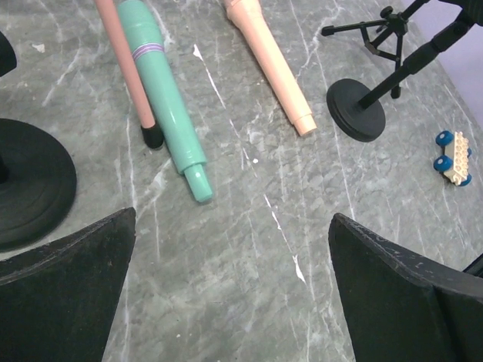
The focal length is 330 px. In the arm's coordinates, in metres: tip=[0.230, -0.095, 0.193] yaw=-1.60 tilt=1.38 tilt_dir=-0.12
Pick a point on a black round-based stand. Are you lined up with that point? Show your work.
Black round-based stand: at (360, 122)
Going straight down, the gripper lands at: (148, 282)
Gap right in the picture ≈ 0.276 m
Gap up in the picture ≈ 0.254 m
Picture right, in the arm's axes = (cos(yaw), sin(yaw)) = (cos(-1.60), sin(-1.60)) = (-0.029, -1.000)
Picture up, in the arm's axes = (-sin(yaw), cos(yaw)) = (1.000, -0.029)
Move = gap right × picture right + gap up × picture up = 0.276 × (-0.029, -1.000) + 0.254 × (1.000, -0.029) = (0.246, -0.283) m
New position = tip + move = (0.230, -0.095) + (0.246, -0.283) = (0.476, -0.378) m
Length of the move = √(0.246² + (-0.283)²) = 0.375 m
Lined up (within 0.02 m)? 0.375 ≥ 0.02, so no
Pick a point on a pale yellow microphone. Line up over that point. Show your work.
Pale yellow microphone: at (242, 19)
Going straight down, the gripper lands at: (148, 282)
Gap right in the picture ≈ 0.069 m
Gap up in the picture ≈ 0.349 m
Picture right, in the arm's axes = (cos(yaw), sin(yaw)) = (cos(-1.60), sin(-1.60)) = (-0.029, -1.000)
Picture up, in the arm's axes = (-sin(yaw), cos(yaw)) = (1.000, -0.029)
Move = gap right × picture right + gap up × picture up = 0.069 × (-0.029, -1.000) + 0.349 × (1.000, -0.029) = (0.347, -0.079) m
New position = tip + move = (0.230, -0.095) + (0.347, -0.079) = (0.577, -0.174) m
Length of the move = √(0.347² + (-0.079)²) = 0.356 m
Lined up before the move (within 0.02 m)? 0.356 ≥ 0.02, so no
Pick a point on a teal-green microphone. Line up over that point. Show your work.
Teal-green microphone: at (140, 26)
Going straight down, the gripper lands at: (148, 282)
Gap right in the picture ≈ -0.055 m
Gap up in the picture ≈ 0.251 m
Picture right, in the arm's axes = (cos(yaw), sin(yaw)) = (cos(-1.60), sin(-1.60)) = (-0.029, -1.000)
Picture up, in the arm's axes = (-sin(yaw), cos(yaw)) = (1.000, -0.029)
Move = gap right × picture right + gap up × picture up = -0.055 × (-0.029, -1.000) + 0.251 × (1.000, -0.029) = (0.253, 0.048) m
New position = tip + move = (0.230, -0.095) + (0.253, 0.048) = (0.483, -0.047) m
Length of the move = √(0.253² + 0.048²) = 0.258 m
Lined up before the move (within 0.02 m)? 0.258 ≥ 0.02, so no
